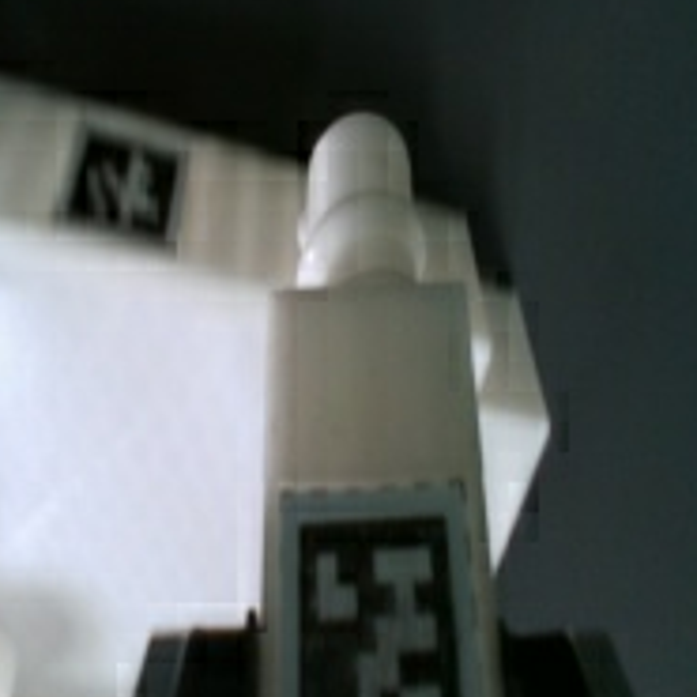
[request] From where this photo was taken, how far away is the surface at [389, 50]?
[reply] 14 cm
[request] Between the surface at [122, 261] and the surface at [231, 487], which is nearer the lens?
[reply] the surface at [122, 261]
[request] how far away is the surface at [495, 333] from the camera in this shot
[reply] 15 cm
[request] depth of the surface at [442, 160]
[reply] 15 cm
